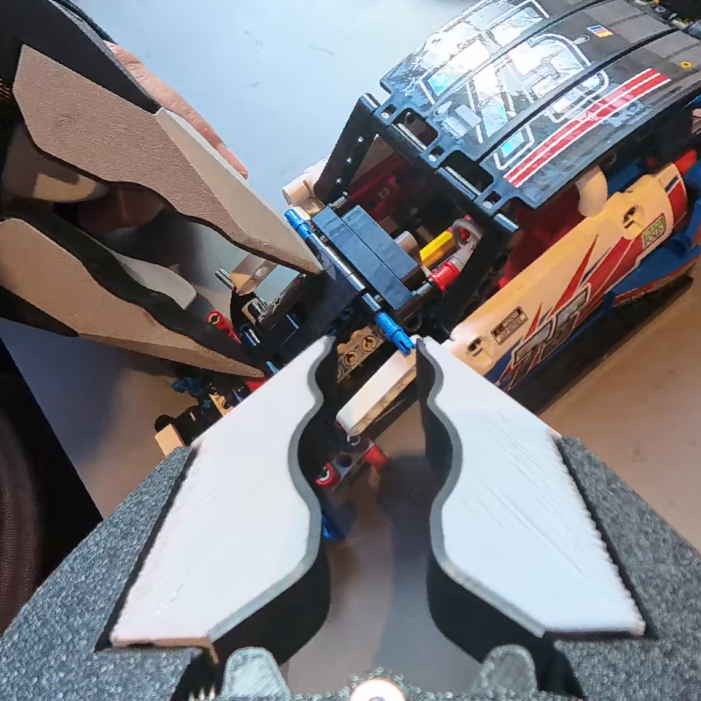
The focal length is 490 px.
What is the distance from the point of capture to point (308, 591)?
0.068 m

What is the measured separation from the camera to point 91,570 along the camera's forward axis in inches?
2.77

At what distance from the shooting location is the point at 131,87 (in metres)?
0.153

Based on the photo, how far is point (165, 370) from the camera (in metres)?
0.236

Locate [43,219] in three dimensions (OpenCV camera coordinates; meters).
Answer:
(-0.099, -0.041, 0.174)

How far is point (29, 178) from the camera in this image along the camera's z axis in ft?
0.586

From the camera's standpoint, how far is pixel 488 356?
15.2cm

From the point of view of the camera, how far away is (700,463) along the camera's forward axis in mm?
159

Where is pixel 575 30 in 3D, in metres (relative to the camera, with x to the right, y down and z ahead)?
(0.071, -0.098, 0.159)

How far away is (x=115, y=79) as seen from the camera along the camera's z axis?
0.504 ft

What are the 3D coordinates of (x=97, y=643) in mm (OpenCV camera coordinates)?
(-31, 37, 61)

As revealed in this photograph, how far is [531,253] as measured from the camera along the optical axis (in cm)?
15.4

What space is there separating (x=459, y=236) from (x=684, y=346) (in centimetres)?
9.7

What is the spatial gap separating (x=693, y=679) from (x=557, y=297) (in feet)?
0.380
